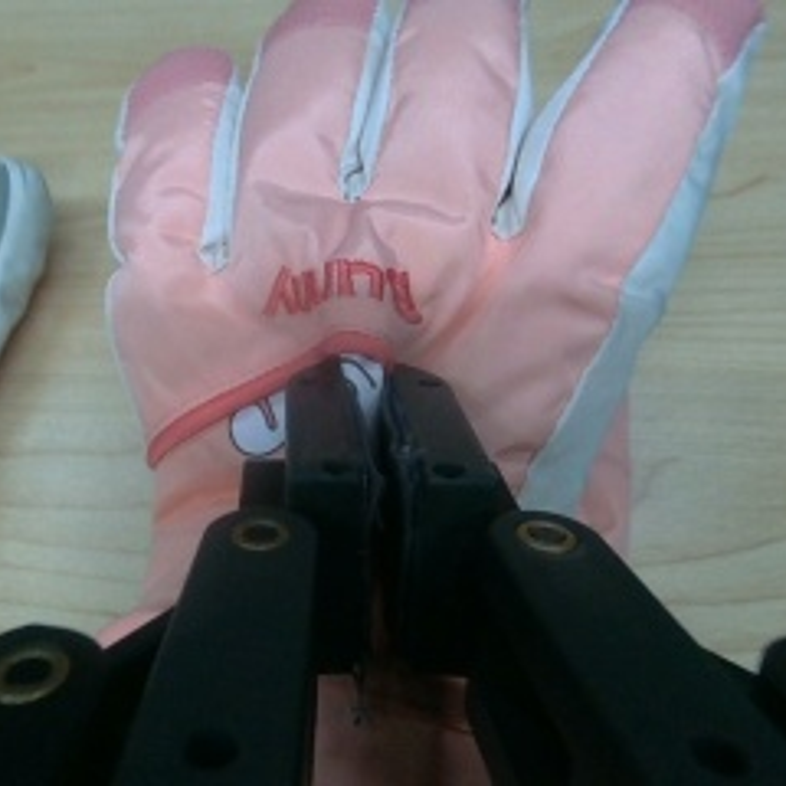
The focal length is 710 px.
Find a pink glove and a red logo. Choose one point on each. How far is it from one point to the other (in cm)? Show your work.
Pink glove: pixel (361, 214), depth ≈ 12.7 cm
Red logo: pixel (345, 276), depth ≈ 12.4 cm
Offset in the image plane ≈ 1.2 cm
Depth offset = 12.7 - 12.4 = 0.3 cm
Total distance = √(offset in the image plane² + depth offset²) = √(1.2² + 0.3²) = 1.2 cm
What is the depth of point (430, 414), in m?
0.094
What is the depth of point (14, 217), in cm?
19.0
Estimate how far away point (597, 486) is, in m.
0.150
